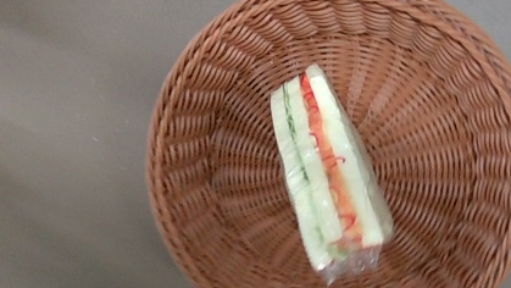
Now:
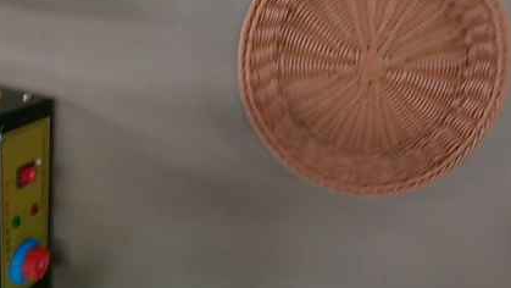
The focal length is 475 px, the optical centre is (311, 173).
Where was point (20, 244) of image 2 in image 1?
out of view
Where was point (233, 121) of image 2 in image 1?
[144, 197]
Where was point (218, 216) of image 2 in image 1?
out of view
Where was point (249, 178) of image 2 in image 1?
[151, 275]
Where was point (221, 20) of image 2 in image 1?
[152, 63]
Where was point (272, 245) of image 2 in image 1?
out of view
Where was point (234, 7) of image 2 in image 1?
[173, 51]
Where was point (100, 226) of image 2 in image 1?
out of view
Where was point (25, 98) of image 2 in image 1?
out of view
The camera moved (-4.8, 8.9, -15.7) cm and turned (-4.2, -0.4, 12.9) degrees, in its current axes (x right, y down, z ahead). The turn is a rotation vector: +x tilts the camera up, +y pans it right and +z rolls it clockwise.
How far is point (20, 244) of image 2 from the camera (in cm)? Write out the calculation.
In image 1: out of view, so can't triangulate
Depth by eye ≈ 58.1 cm
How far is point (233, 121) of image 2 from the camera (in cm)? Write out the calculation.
In image 1: (144, 197)
Lens distortion: small
Corrected for the turn = (144, 197) rotated by (4.2, 0.4, -12.9) degrees = (154, 199)
Shift in x = 154 − 233 = -79 px
Pixels from centre = 154 − 311 = -157 px
Depth = (focal length × move right − pixels from centre × move ahead) / shift = (475 × (-4.8) − (-157) × (-15.7)) / (-79) = (-2280 − 2464.9) / (-79) = -4744.9 / (-79) = 60.1 cm
